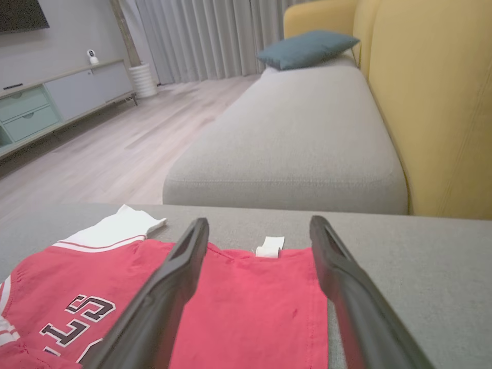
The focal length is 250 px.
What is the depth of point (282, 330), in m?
0.219
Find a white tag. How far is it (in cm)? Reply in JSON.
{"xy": [269, 249], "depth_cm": 28.7}
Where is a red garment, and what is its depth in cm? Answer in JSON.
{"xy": [253, 326], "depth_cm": 22.7}
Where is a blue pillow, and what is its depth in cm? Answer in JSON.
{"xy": [310, 47], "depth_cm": 137.8}
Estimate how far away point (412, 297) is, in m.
0.231
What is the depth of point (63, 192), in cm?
139.3
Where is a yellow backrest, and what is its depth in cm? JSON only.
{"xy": [477, 64], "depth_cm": 31.0}
